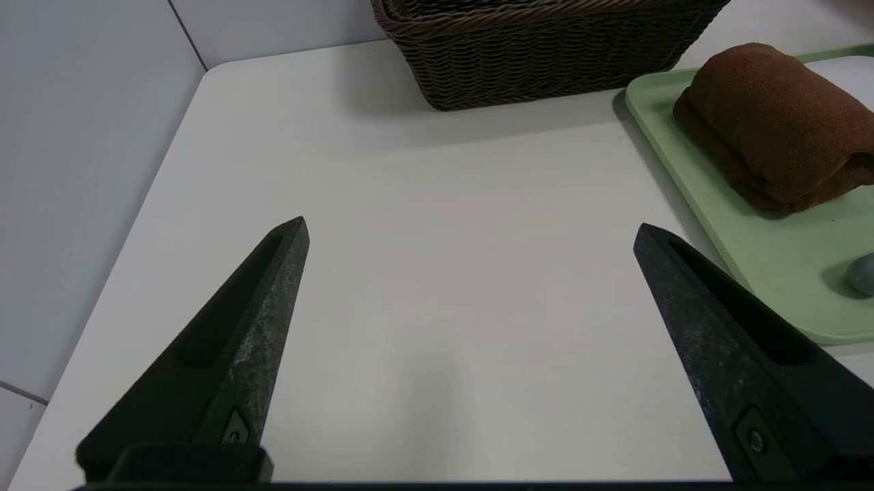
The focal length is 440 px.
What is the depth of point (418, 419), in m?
0.240
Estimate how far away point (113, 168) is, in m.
0.353
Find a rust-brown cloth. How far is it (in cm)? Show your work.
Location: (781, 128)
Endpoints: (696, 75), (855, 188)
Size in the image = √((855 − 696)² + (188 − 75)²) = 195 px
Real size ≈ 12.8 cm
Depth = focal length × real size ÷ size in the image = 440 × 12.8 ÷ 195 = 28.9 cm
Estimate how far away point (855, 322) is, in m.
0.246
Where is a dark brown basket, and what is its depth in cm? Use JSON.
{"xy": [496, 52], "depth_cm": 34.9}
